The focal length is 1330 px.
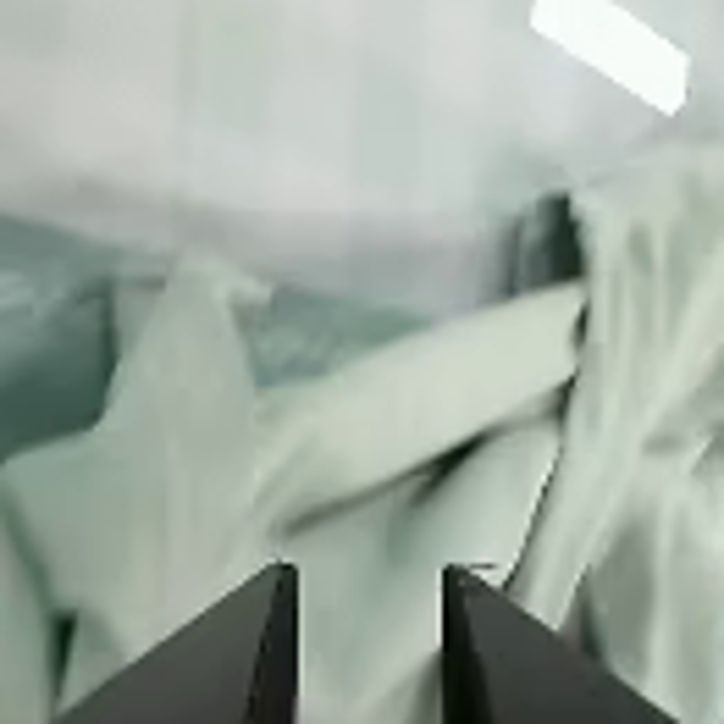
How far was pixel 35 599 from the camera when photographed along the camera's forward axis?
0.996 feet

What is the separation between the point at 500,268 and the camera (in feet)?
1.602

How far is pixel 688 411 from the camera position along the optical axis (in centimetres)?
62.5

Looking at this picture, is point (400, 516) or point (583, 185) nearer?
point (400, 516)

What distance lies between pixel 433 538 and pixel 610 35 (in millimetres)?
247

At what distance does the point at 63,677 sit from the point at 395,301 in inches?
6.70

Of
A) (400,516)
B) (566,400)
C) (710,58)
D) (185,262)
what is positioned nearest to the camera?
(185,262)

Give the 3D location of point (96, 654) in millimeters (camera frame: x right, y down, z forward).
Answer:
(-63, 69, 313)

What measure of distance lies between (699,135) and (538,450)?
23.9 centimetres

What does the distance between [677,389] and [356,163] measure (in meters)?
0.251

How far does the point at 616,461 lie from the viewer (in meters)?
0.552

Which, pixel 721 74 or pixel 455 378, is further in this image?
pixel 721 74

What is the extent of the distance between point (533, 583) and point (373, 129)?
0.188 metres

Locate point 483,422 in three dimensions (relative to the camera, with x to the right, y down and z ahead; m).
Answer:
(0.042, 0.021, 0.463)

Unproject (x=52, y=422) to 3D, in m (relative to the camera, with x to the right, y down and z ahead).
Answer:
(-0.072, 0.014, 0.309)

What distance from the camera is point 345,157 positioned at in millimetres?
406

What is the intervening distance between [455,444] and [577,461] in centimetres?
9.1

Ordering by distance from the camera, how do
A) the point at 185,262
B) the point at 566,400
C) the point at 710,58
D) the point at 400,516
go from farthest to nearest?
the point at 710,58
the point at 566,400
the point at 400,516
the point at 185,262

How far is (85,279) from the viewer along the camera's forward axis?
0.317 m

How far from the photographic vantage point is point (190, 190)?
34.7cm

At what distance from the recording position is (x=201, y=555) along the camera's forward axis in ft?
1.122

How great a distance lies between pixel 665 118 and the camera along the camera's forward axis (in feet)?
2.035

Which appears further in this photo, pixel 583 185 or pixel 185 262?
pixel 583 185
